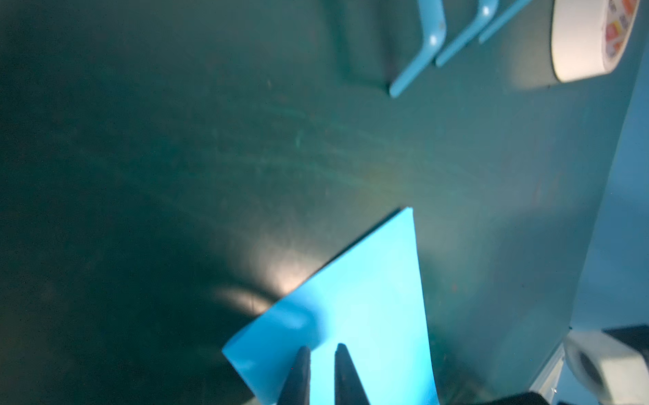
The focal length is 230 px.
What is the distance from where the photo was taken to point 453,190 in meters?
0.135

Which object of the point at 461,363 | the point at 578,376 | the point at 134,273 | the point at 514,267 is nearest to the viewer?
the point at 134,273

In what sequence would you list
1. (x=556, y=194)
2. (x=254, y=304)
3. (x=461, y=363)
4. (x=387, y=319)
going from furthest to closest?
(x=556, y=194), (x=461, y=363), (x=387, y=319), (x=254, y=304)

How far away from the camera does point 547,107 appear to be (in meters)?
0.188

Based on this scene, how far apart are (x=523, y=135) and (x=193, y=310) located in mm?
229

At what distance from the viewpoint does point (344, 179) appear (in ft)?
0.297

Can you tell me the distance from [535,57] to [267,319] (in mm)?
223

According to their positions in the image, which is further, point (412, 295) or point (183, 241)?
point (412, 295)

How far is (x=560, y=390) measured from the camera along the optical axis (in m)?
0.507

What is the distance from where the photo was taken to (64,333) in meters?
0.054

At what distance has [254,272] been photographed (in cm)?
7.7

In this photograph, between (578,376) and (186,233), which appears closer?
(186,233)

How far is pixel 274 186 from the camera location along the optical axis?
0.076 metres

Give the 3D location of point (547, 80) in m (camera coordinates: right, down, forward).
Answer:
(0.168, -0.086, 0.178)

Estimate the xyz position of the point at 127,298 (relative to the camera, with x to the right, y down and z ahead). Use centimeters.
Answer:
(-5.2, 2.4, 5.9)

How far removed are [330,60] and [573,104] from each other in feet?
0.898

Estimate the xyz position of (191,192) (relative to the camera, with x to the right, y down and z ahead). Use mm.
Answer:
(-37, -2, 63)

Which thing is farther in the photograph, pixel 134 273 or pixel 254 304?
pixel 254 304

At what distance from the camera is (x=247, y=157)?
0.230 feet

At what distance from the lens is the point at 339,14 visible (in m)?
0.078

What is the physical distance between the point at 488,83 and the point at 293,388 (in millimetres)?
168

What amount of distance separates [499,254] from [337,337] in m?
0.168

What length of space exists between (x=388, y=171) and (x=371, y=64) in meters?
0.040
